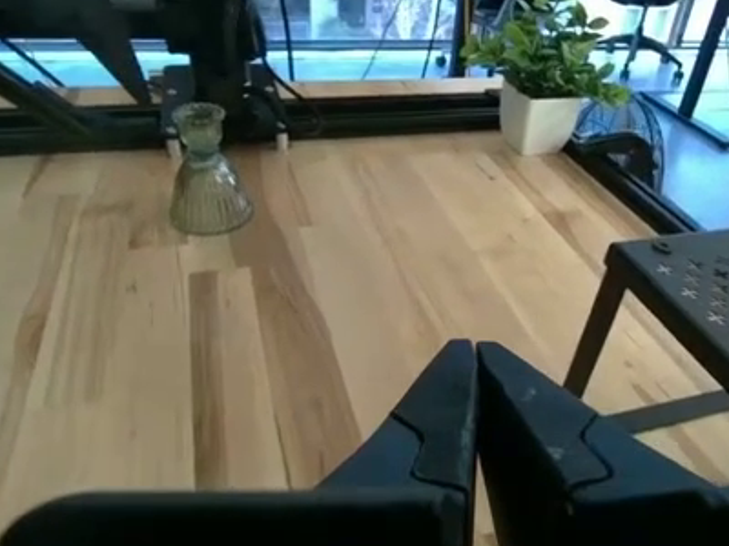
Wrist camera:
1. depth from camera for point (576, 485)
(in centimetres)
Roughly 5.7cm from the viewpoint.
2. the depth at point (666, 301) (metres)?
Roughly 0.228m.
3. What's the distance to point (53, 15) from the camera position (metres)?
The camera is 0.358m from point (53, 15).
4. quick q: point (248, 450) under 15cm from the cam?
no
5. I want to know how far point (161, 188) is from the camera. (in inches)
22.0in from the camera.
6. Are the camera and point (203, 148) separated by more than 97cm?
no
